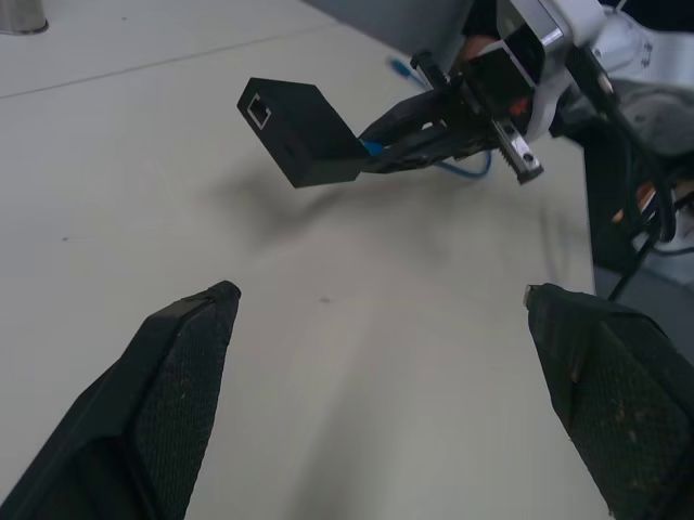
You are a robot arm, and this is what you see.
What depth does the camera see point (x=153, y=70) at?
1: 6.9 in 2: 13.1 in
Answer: 2: 13.1 in
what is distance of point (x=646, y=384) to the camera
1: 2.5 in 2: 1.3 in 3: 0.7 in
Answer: 1: 2.5 in
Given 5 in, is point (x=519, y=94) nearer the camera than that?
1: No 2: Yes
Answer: 1: No
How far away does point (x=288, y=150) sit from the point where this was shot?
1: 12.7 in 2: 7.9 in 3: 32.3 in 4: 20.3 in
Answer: 2: 7.9 in
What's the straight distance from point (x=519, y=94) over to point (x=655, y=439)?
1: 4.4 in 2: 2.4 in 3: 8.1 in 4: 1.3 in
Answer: 3: 8.1 in
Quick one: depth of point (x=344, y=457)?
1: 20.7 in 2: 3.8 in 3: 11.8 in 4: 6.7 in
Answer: 4: 6.7 in
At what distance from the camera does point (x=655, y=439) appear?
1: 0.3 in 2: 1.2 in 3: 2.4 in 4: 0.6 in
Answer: 3: 2.4 in
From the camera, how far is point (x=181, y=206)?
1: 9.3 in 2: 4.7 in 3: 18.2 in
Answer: 1: 9.3 in
